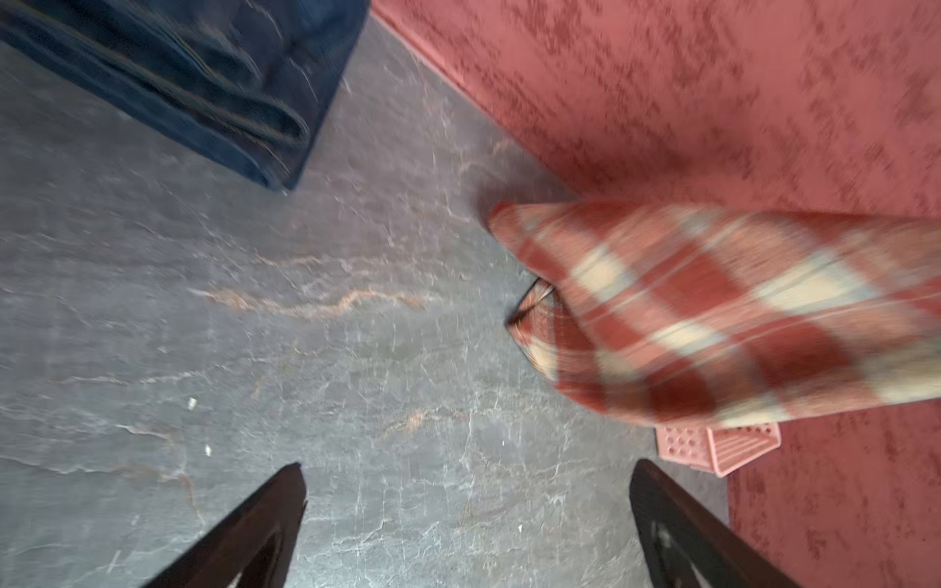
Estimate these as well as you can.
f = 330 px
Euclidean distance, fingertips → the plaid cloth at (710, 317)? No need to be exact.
Approx. 279 millimeters
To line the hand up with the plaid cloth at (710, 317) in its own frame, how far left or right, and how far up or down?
Right by 209 millimeters and down by 55 millimeters
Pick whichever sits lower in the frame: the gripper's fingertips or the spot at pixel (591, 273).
The gripper's fingertips
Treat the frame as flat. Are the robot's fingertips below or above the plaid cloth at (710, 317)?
Below
